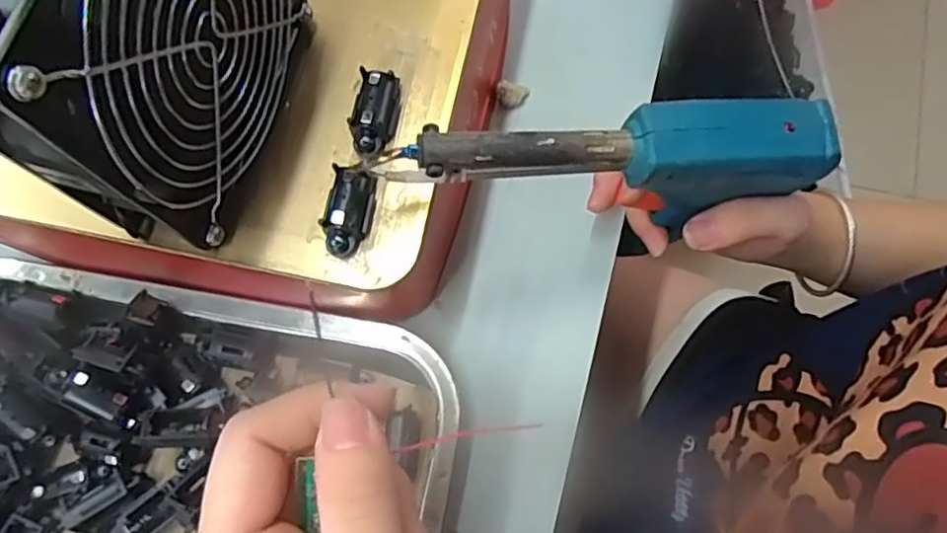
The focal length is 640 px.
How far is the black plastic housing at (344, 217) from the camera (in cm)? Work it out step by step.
Endpoints: (357, 167), (334, 257)
Real size ≈ 3.7 cm
Apparent size = √((357 − 334)² + (257 − 167)²) = 93 px
Depth = focal length × real size ÷ apparent size = 640 × 3.7 ÷ 93 = 25.5 cm
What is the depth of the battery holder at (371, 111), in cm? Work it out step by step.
Endpoints: (384, 71), (364, 157)
Real size ≈ 3.7 cm
Apparent size = √((384 − 364)² + (157 − 71)²) = 88 px
Depth = focal length × real size ÷ apparent size = 640 × 3.7 ÷ 88 = 26.9 cm
